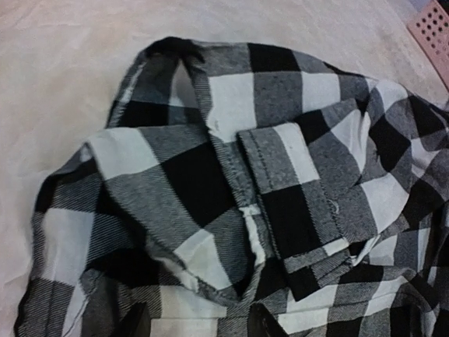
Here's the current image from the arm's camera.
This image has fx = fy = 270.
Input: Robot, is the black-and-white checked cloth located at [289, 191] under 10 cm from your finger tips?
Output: yes
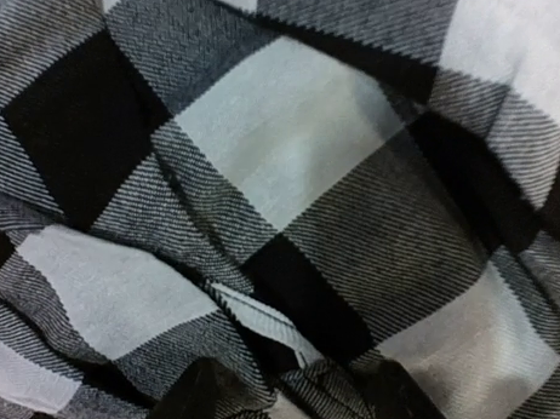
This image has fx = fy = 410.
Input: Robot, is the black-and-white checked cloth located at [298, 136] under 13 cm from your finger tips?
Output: yes
